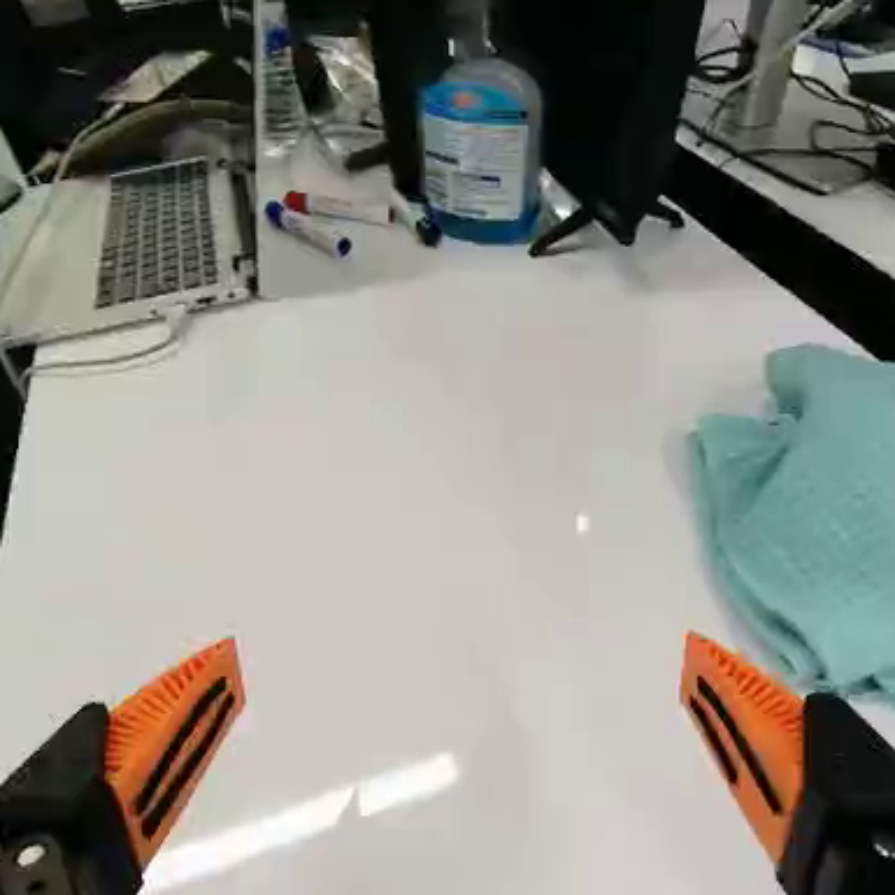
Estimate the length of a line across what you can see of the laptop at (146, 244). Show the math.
Real size ≈ 21.7 cm
Edges: (17, 267), (253, 227)
Size in pixels = sqrt((253 - 17)^2 + (267 - 227)^2) = 239 px
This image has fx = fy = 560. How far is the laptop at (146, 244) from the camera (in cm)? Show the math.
Distance from the camera = focal length * real size / size in pixels = 560 * 21.7 / 239 = 50.8 cm
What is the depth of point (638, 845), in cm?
22.7
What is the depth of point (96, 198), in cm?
58.3
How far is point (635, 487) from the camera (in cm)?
34.2
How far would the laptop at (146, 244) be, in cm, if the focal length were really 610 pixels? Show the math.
Distance from the camera = focal length * real size / size in pixels = 610 * 21.7 / 239 = 55.4 cm
